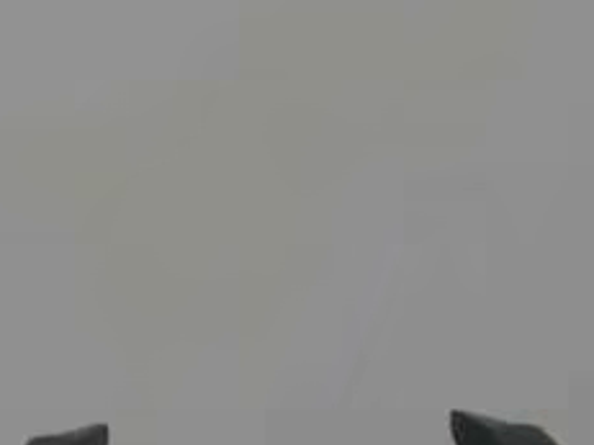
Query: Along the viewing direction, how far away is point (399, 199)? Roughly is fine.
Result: The camera is 23 inches from point (399, 199).
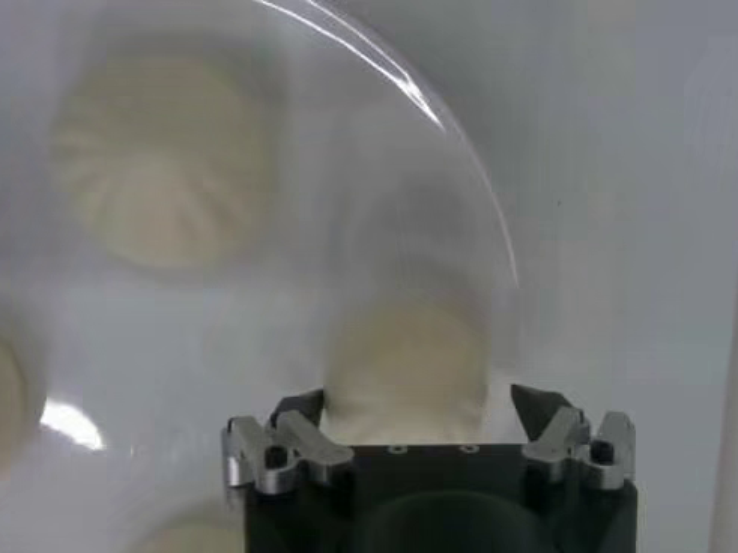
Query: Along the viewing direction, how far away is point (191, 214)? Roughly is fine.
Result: The camera is 8 inches from point (191, 214).
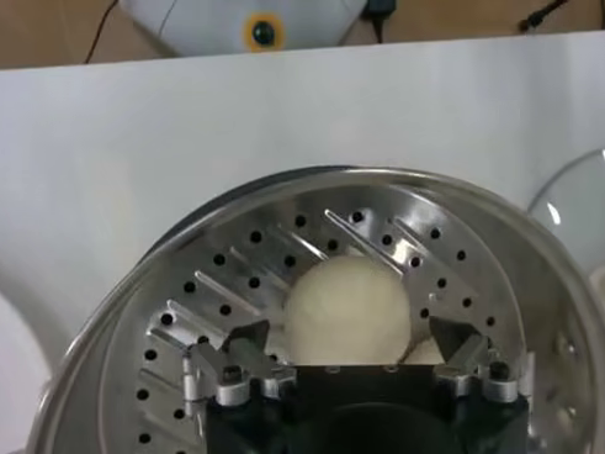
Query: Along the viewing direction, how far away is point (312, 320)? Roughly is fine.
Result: The camera is 9 inches from point (312, 320).
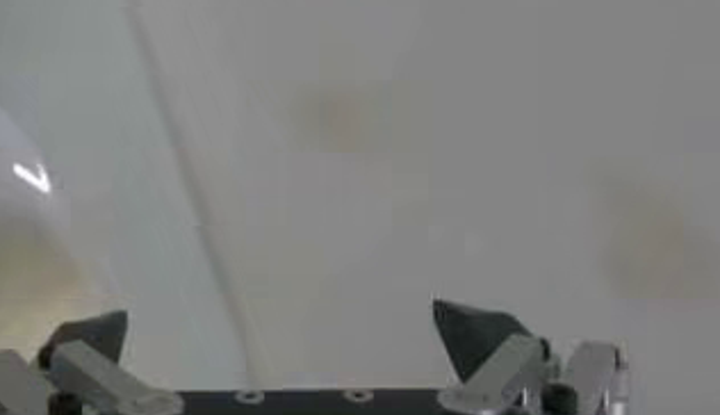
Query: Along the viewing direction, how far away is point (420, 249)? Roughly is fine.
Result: The camera is 23 inches from point (420, 249).
